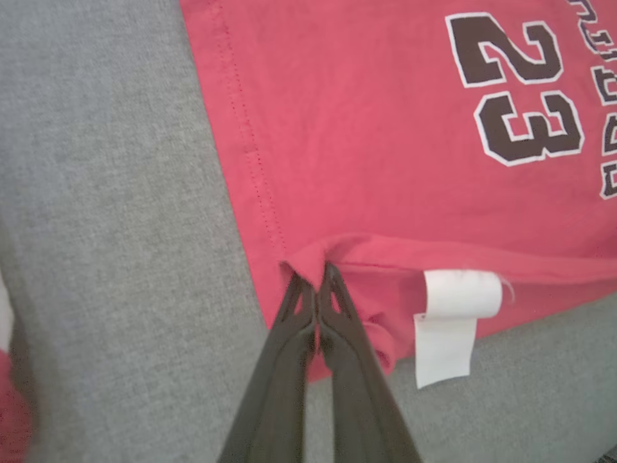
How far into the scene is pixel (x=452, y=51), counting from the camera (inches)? 6.8 inches
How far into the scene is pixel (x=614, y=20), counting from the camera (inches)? 8.7 inches
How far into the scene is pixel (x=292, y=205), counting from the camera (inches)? 5.4 inches
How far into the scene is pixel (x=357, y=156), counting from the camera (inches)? 5.8 inches
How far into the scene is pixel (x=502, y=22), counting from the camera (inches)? 7.2 inches
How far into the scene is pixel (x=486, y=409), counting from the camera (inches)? 6.0 inches
